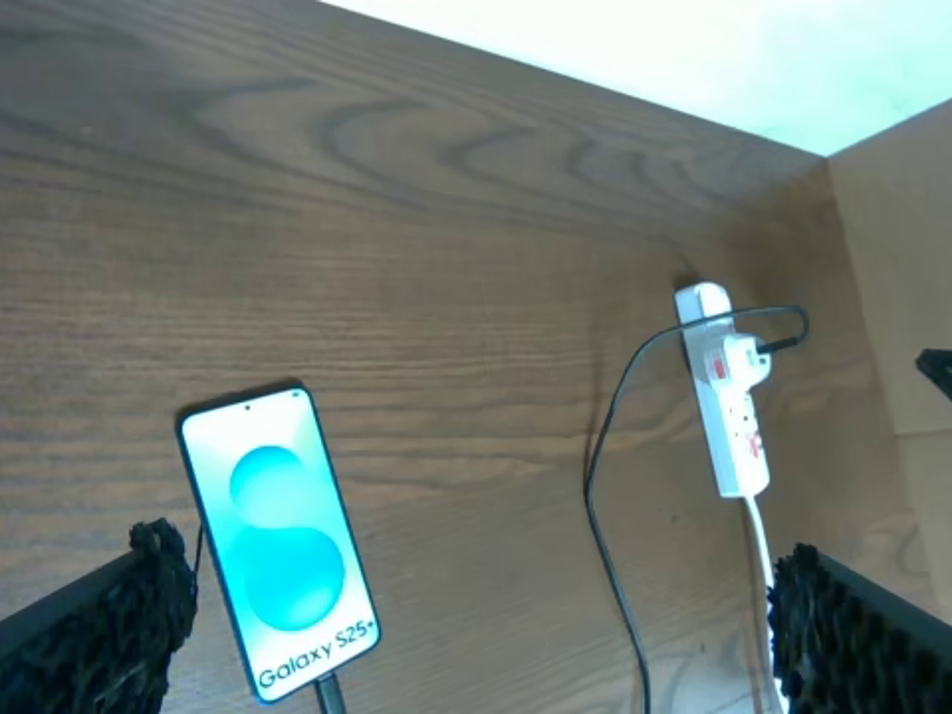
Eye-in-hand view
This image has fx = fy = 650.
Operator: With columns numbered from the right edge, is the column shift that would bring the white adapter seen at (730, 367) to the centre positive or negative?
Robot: Positive
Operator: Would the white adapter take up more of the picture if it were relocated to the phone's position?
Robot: Yes
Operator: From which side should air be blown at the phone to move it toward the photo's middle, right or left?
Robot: Left
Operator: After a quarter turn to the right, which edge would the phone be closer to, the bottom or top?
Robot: Top
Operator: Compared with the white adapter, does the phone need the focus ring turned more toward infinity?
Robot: No
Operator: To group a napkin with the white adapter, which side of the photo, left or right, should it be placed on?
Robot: Right
